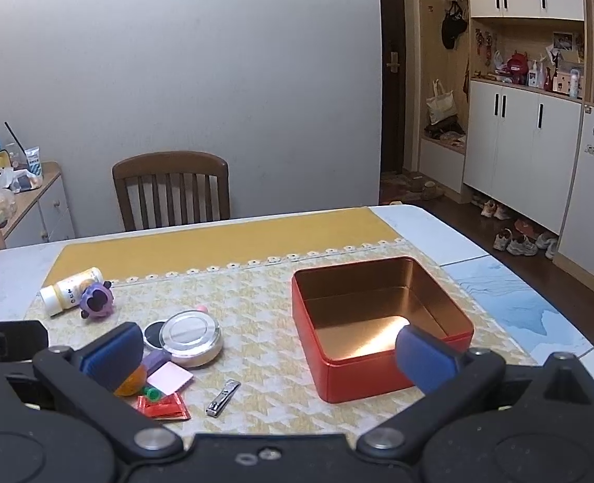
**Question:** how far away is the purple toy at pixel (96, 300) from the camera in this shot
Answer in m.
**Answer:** Looks like 0.500 m.

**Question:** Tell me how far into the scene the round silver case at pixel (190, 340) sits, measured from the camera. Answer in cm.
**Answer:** Close to 43.8 cm.

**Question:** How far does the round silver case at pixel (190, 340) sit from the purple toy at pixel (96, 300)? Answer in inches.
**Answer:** About 6.9 in, straight-line.

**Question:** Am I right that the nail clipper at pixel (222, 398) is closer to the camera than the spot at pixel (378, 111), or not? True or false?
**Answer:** true

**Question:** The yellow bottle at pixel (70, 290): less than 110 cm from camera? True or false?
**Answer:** true

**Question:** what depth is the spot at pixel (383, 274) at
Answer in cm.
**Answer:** It's 55.7 cm away.

